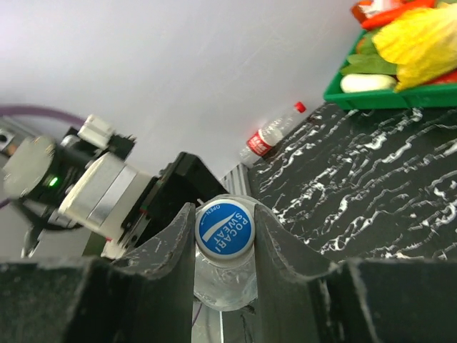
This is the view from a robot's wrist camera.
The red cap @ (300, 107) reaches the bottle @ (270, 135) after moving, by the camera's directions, 8 centimetres to the left, 7 centimetres down and 4 centimetres forward.
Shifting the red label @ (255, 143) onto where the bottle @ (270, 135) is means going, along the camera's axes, 4 centimetres to the right, 2 centimetres up and 1 centimetre back.
